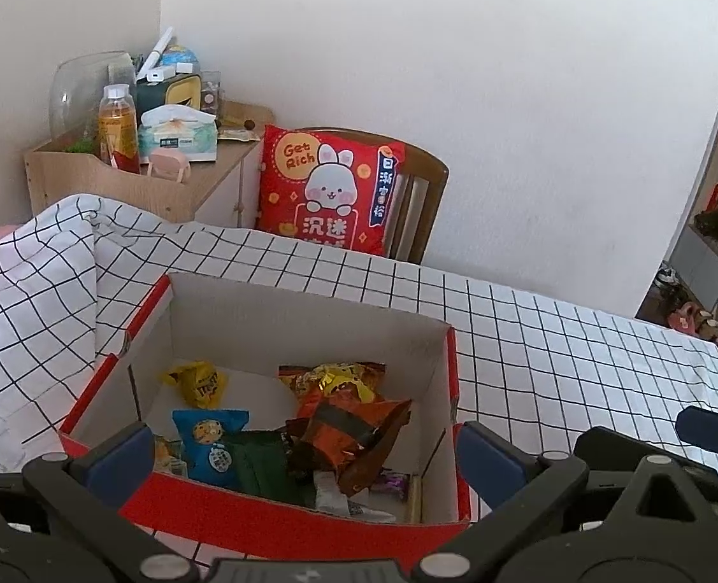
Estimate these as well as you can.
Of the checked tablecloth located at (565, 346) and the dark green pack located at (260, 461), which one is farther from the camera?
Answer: Farther: the checked tablecloth
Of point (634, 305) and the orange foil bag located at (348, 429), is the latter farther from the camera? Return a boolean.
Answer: False
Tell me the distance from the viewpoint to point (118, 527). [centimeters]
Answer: About 6.2 cm from the camera.
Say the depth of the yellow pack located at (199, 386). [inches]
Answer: Approximately 16.6 in.
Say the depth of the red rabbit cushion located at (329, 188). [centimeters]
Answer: Its depth is about 113.9 cm.
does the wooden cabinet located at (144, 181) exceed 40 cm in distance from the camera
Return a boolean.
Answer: True
